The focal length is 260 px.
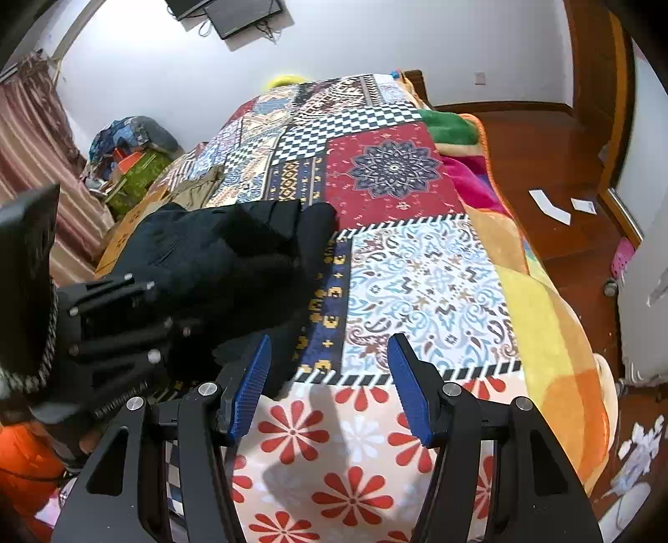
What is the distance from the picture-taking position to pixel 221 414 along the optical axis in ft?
0.217

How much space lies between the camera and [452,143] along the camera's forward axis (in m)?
0.308

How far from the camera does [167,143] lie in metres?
1.427

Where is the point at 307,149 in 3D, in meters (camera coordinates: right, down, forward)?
(-0.028, -0.204, 0.379)

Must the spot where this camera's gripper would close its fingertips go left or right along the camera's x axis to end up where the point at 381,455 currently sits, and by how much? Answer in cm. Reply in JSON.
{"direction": "right", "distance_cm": 3.0}

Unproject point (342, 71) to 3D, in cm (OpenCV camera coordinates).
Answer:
(10.5, -121.9, 117.4)

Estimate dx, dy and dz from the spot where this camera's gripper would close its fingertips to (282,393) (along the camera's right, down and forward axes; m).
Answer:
(-0.028, 0.036, 0.021)

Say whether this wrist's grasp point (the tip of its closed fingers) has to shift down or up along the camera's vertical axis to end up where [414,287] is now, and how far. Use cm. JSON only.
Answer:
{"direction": "up", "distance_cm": 2.9}

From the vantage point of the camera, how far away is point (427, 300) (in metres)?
0.184

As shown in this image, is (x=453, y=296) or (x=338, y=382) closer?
(x=338, y=382)

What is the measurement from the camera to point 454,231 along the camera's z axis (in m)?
0.222

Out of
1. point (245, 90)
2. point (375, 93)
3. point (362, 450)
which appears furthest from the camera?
point (245, 90)

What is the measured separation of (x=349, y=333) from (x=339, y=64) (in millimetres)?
1603

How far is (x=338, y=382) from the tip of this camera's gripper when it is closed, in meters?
0.039

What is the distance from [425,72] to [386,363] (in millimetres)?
1725

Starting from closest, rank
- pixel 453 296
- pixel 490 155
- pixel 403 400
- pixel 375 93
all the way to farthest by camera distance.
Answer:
pixel 403 400, pixel 453 296, pixel 375 93, pixel 490 155

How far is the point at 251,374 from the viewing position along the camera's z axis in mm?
87

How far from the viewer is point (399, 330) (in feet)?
0.574

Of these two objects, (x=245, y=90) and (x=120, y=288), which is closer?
(x=120, y=288)

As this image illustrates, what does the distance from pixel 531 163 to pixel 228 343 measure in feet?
4.696

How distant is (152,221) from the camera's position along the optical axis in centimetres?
24.3

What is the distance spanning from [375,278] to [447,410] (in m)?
0.153

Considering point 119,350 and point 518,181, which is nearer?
point 119,350

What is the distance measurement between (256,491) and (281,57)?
5.670 ft

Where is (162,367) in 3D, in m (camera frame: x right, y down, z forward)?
(-0.079, 0.044, 0.103)

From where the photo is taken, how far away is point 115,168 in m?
1.228

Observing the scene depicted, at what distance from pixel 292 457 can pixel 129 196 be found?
1.916 meters
